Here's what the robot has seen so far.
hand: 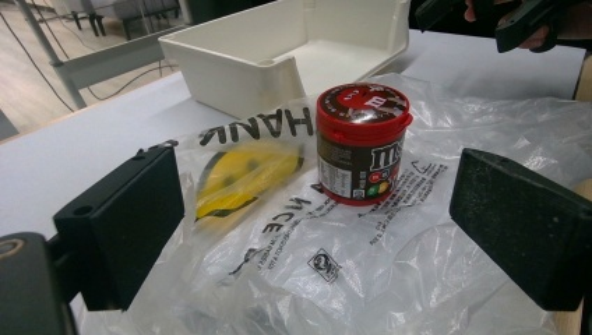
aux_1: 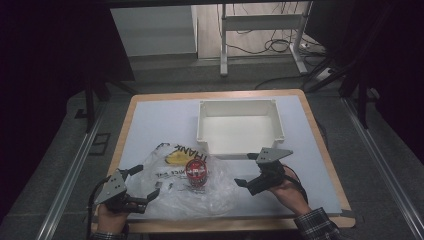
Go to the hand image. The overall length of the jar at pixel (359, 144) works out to 9.1 centimeters.
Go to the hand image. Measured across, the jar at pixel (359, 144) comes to 5.9 centimeters.
